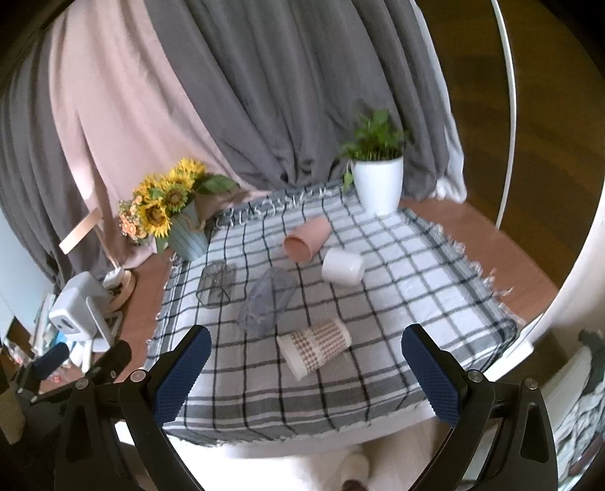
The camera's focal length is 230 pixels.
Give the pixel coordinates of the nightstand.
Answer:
I can't find the nightstand in this picture.
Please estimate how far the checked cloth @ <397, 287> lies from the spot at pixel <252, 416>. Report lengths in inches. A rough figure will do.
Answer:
Straight line: 13 inches.
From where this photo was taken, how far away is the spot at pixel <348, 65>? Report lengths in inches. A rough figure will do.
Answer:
About 17 inches from the camera.
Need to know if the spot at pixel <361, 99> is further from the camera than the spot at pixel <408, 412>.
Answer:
Yes.
